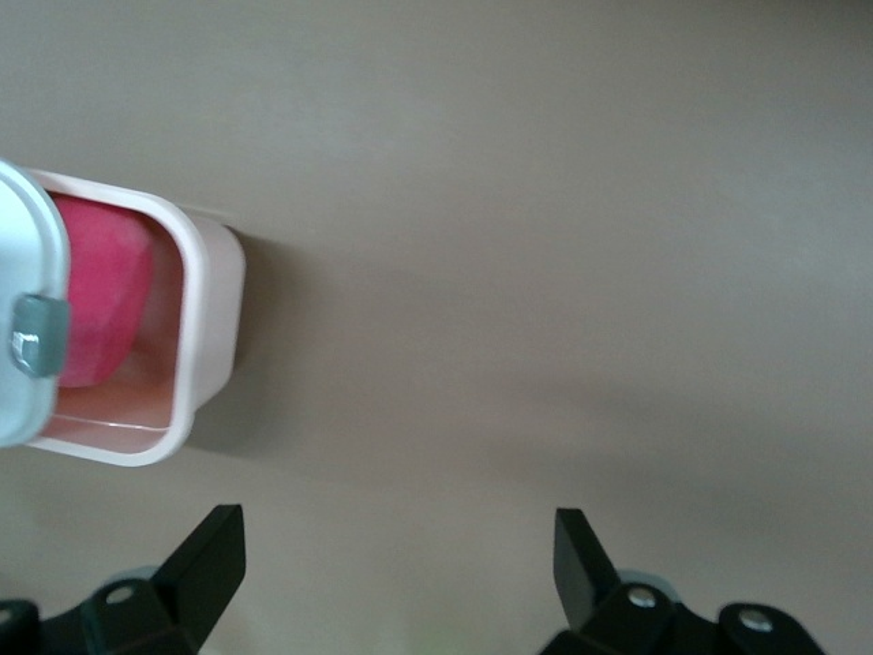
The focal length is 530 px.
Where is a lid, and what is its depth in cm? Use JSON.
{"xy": [34, 249], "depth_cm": 38.5}
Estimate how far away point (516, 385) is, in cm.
56.3
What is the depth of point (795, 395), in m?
0.540
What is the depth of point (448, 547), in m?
0.604
